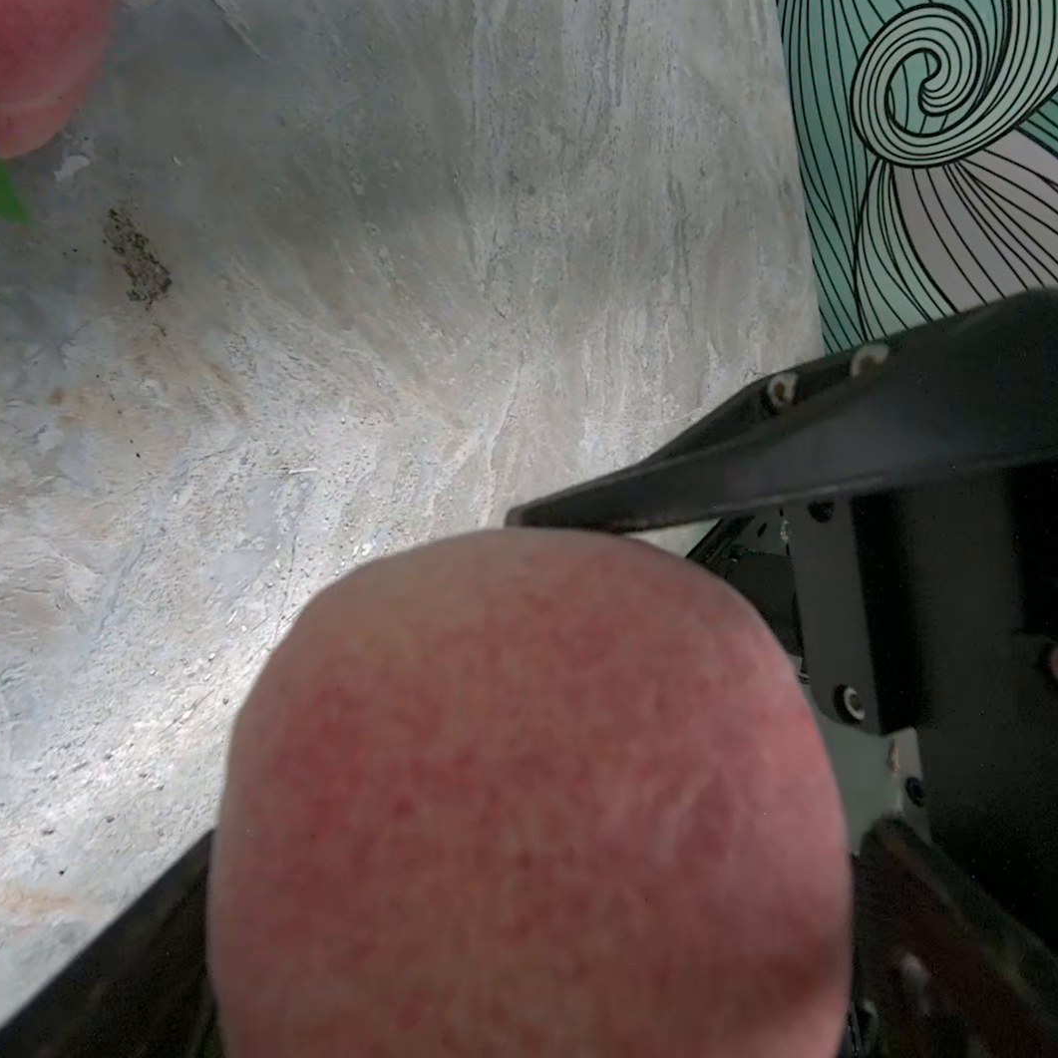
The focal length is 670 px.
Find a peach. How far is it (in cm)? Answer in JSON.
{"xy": [488, 877], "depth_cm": 6.4}
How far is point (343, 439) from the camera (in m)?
0.278
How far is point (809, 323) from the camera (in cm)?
60.0
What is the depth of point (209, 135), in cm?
23.7
